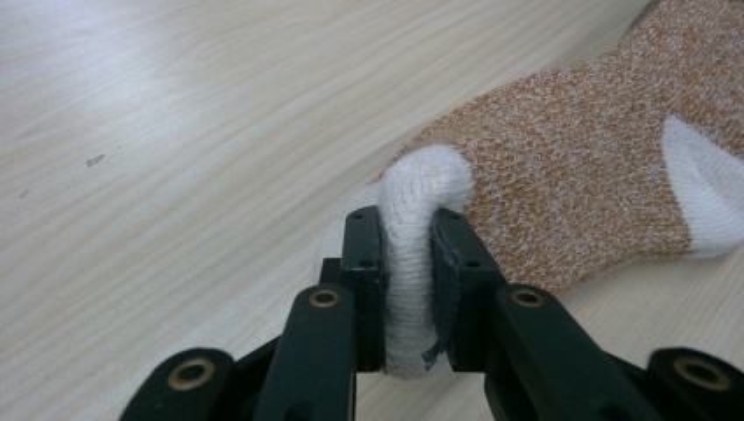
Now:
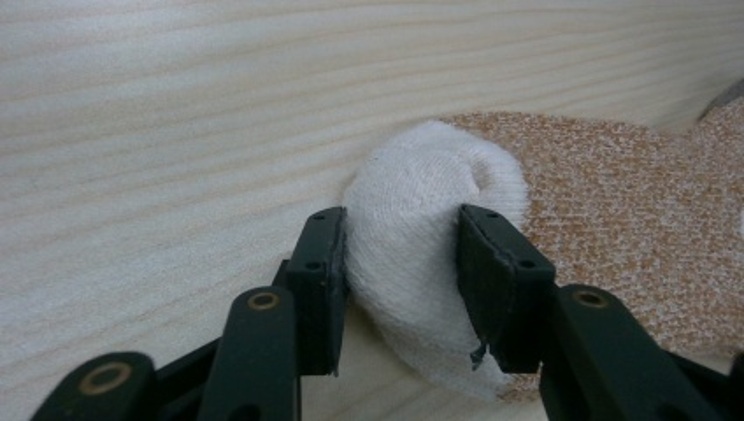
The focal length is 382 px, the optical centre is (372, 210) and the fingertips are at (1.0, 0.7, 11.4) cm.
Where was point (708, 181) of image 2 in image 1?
[631, 99]
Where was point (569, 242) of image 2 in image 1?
[508, 209]
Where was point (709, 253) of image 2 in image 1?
[627, 175]
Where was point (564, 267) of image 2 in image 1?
[499, 233]
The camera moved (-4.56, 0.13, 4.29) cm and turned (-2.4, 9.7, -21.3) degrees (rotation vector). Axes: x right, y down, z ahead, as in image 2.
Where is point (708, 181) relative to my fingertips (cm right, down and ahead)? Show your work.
Same point in image 1: (631, 99)
Lens distortion: small
With the camera's turn undone = (631, 99) rotated by (2.4, -9.7, 21.3) degrees = (571, 175)
Disparity in x = 571 - 708 = -137 px
Pixels from centre = 571 - 372 = 199 px
Depth = (focal length * move right - pixels from centre * move ahead) / disparity = (382 * (-4.56) - 199 * 4.29) / (-137) = (-1741.92 - 853.71) / (-137) = -2595.63 / (-137) = 18.9 cm
Right of the camera: about 16.8 cm
Down from the camera: about -1.5 cm
From the fingertips = (right, down, depth) - fingertips = (16.8, -1.5, 18.9) - (1.0, 0.7, 11.4) = (15.8, -2.2, 7.5) cm
Would the fingertips close on that exact spot? no
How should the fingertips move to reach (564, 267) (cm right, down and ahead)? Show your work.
Same point in image 1: (499, 233)
Lens distortion: small
With the camera's turn undone = (499, 233) rotated by (2.4, -9.7, 21.3) degrees = (418, 248)
Disparity in x = 418 - 564 = -146 px
Pixels from centre = 418 - 372 = 46 px
Depth = (focal length * move right - pixels from centre * move ahead) / disparity = (382 * (-4.56) - 46 * 4.29) / (-146) = (-1741.92 - 197.34) / (-146) = -1939.26 / (-146) = 13.3 cm
Right of the camera = (x - centre x) * depth / focal length = (564 - 372) * 13.3 / 382 = 6.7 cm
Down from the camera = (y - centre y) * depth / focal length = (267 - 210) * 13.3 / 382 = 2.0 cm
From the fingertips = (right, down, depth) - fingertips = (6.7, 2.0, 13.3) - (1.0, 0.7, 11.4) = (5.7, 1.3, 1.9) cm
Would the fingertips close on that exact spot? no
